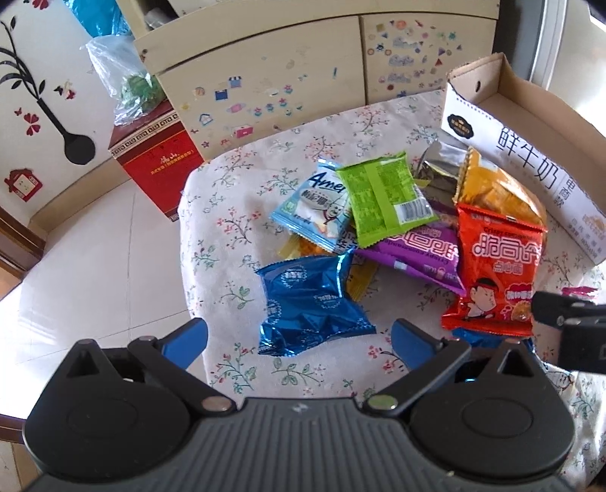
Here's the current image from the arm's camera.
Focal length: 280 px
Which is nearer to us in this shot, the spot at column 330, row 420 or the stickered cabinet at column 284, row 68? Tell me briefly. The spot at column 330, row 420 is the nearer one.
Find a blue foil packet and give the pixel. column 311, row 303
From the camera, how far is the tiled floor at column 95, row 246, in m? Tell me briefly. Around 0.775 m.
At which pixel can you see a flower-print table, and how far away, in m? column 235, row 212, 0.314 m
